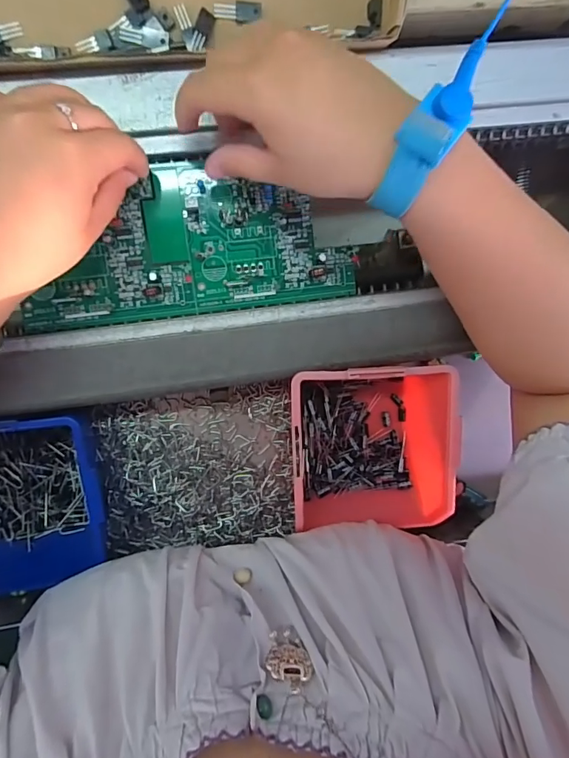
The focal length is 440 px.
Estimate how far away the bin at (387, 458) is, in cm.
33.9
